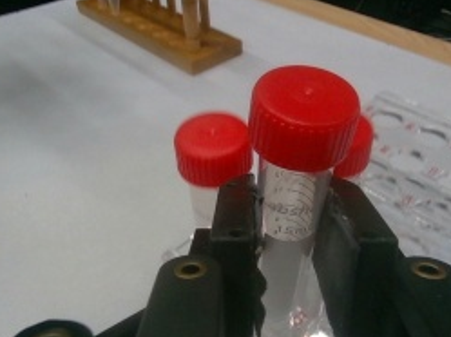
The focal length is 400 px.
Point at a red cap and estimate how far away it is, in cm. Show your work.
Location: (305, 102)
Endpoints: (250, 110), (354, 127)
Apparent size = √((354 − 250)² + (127 − 110)²) = 105 px
True size ≈ 1.6 cm
Distance from the camera = focal length × true size ÷ apparent size = 400 × 1.6 ÷ 105 = 6.1 cm
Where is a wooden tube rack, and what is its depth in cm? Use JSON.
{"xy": [162, 19], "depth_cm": 45.1}
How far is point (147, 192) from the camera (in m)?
0.269
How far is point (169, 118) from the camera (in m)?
0.332
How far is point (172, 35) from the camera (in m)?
0.417
